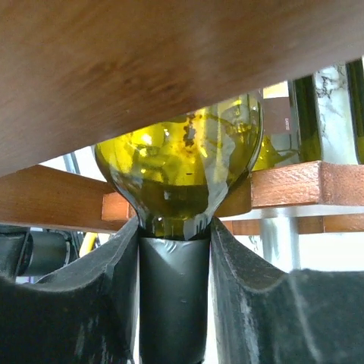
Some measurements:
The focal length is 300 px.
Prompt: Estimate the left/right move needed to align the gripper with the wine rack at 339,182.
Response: Best guess: 0.058 metres to the right.

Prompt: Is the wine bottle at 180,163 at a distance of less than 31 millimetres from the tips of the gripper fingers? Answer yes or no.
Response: No

